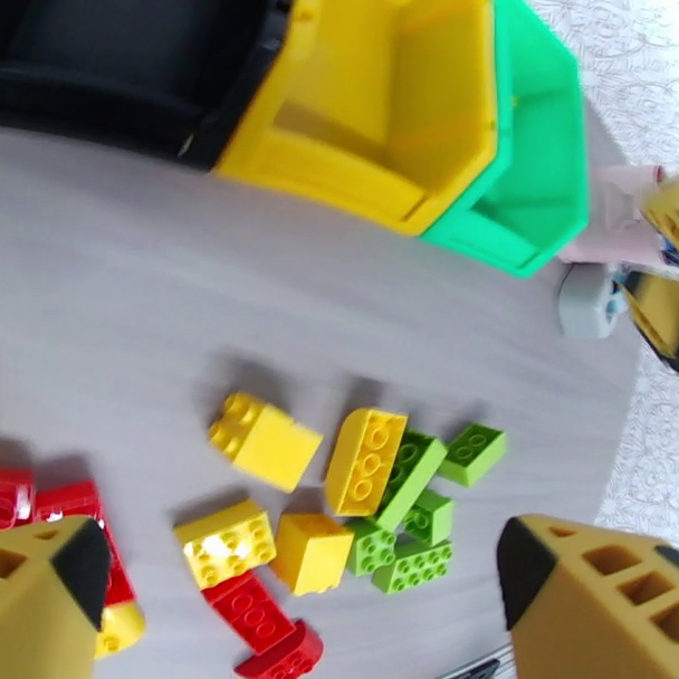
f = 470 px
Counting everything to the gripper's right as seen by the camera, is the long green brick at (420, 453) one of the things counted? yes
To close up the packing gap between the gripper and the long green brick at (420, 453), which direction should the long green brick at (420, 453) be pushed, as seen from the camera, left or right? left
